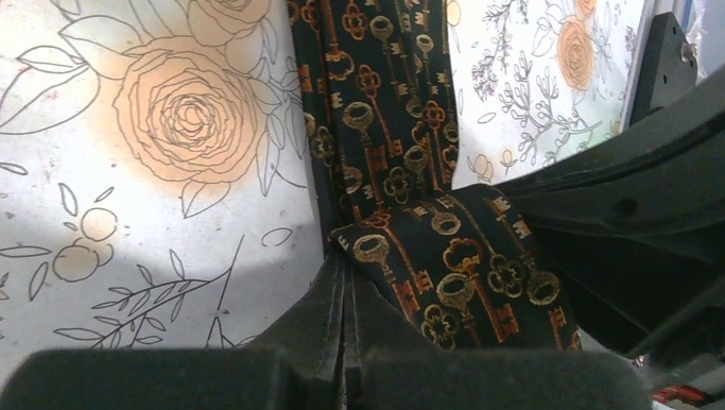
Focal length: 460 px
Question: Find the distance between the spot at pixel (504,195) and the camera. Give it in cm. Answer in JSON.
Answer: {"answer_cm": 14.0}

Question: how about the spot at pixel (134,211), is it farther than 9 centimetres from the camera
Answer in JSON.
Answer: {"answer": true}

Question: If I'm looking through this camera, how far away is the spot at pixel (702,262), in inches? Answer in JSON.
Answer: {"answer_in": 4.4}

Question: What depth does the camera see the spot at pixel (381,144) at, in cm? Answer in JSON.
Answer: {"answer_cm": 15.6}

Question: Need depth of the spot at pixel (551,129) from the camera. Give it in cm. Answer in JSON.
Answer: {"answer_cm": 24.2}

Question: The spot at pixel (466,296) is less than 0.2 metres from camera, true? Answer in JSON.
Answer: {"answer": true}

